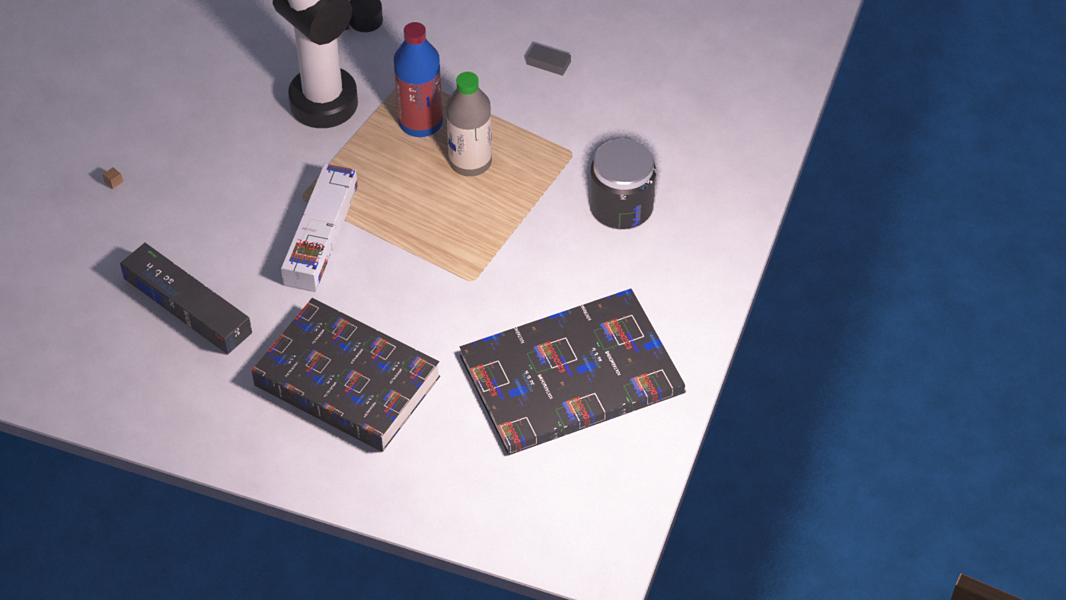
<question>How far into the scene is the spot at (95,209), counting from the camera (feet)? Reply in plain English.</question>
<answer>It's 9.5 ft away.</answer>
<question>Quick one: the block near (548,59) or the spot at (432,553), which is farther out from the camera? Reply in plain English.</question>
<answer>The block near (548,59) is farther.</answer>
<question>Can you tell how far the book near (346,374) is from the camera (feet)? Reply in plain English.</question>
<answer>Depth: 8.8 ft.</answer>
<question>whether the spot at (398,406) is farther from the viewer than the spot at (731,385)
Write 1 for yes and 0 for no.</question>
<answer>0</answer>
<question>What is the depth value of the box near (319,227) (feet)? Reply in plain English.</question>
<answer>Approximately 9.2 ft.</answer>
